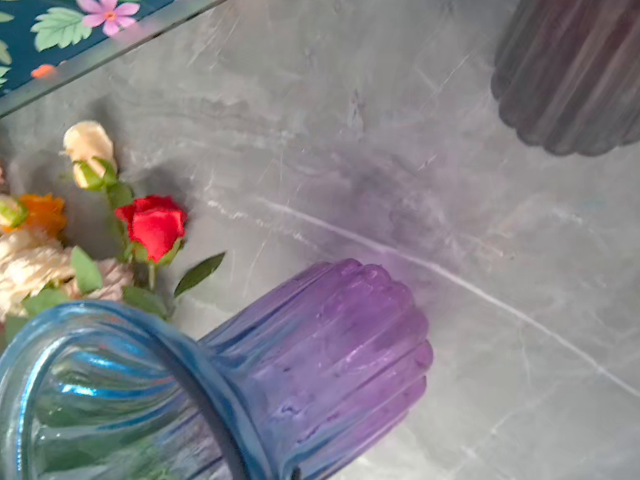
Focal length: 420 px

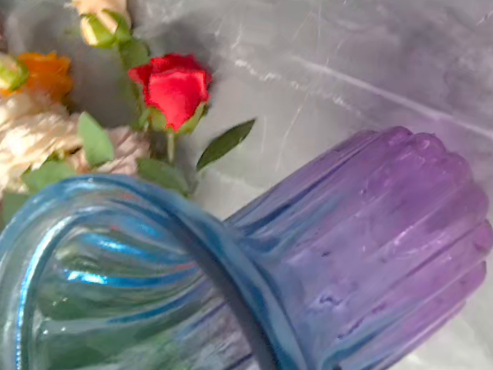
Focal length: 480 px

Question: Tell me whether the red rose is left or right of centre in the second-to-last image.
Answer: left

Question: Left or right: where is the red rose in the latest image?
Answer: left

